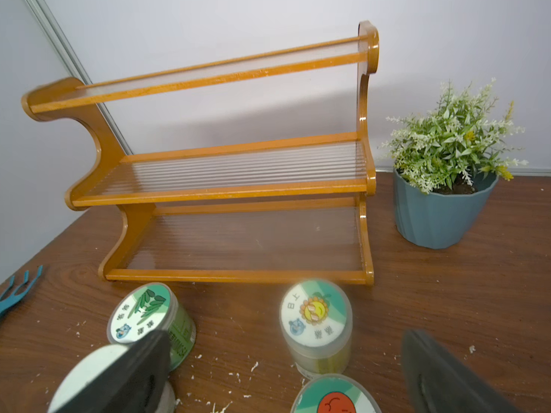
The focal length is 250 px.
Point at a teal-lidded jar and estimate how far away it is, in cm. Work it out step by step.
Position in the image: (150, 309)
Endpoints: (119, 304), (194, 340)
Size in the image = sqrt((194 - 119)^2 + (340 - 304)^2) = 83 px
Actual size ≈ 11.6 cm
Distance = focal length * actual size / size in the image = 250 * 11.6 / 83 = 34.9 cm
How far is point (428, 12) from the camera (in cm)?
42.7
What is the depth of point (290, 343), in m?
0.276
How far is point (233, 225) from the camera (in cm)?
54.7
